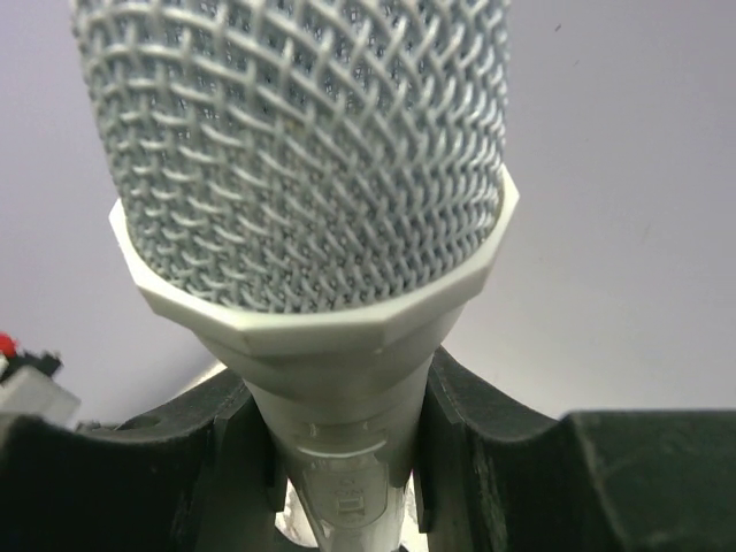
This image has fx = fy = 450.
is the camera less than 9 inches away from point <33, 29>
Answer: No
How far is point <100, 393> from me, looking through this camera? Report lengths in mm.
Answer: 707
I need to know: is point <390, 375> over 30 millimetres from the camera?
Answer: Yes
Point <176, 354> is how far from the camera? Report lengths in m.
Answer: 0.81
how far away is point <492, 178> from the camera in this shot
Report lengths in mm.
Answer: 62
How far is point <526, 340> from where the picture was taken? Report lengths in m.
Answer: 0.56
